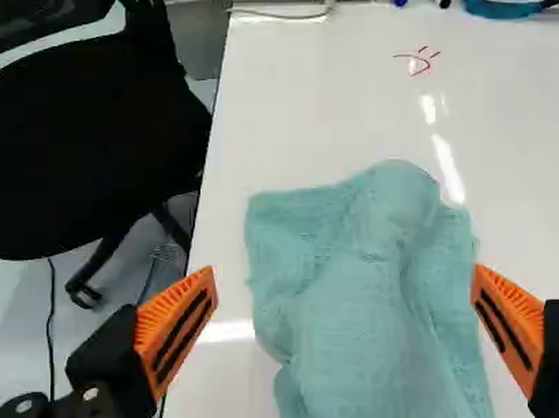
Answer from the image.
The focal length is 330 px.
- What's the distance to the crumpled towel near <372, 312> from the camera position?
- 17 cm.
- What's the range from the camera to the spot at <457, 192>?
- Maybe 26 cm.
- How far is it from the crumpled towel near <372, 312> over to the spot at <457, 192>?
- That's roughly 16 cm.
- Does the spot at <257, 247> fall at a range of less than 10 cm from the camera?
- No.
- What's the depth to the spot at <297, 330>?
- That's 18 cm.
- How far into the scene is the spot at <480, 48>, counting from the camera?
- I'd estimate 36 cm.
